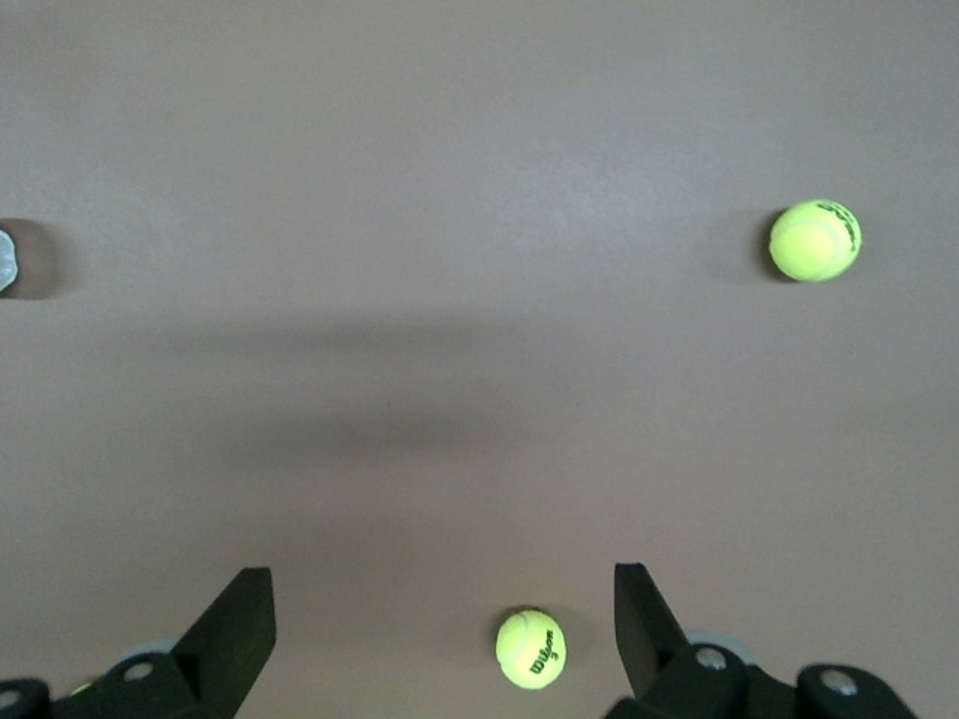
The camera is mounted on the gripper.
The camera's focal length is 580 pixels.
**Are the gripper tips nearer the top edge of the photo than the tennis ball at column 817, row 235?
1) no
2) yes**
1)

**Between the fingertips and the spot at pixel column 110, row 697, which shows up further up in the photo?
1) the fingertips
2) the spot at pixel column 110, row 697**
1)

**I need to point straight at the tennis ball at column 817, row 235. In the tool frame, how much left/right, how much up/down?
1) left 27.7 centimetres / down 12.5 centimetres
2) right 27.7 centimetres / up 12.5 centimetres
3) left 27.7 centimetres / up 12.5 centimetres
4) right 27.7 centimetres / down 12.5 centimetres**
2)

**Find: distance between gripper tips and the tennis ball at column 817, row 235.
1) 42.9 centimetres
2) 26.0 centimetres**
1)

